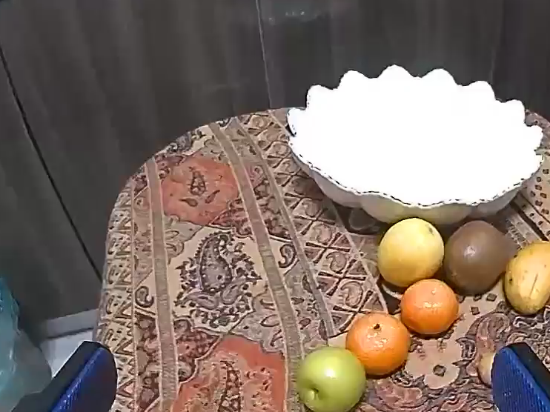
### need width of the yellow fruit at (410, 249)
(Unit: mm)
57mm

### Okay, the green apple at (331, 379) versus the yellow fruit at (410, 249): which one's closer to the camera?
the green apple

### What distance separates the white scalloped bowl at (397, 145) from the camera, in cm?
55.3cm

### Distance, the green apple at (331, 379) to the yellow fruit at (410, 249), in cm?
12.9cm

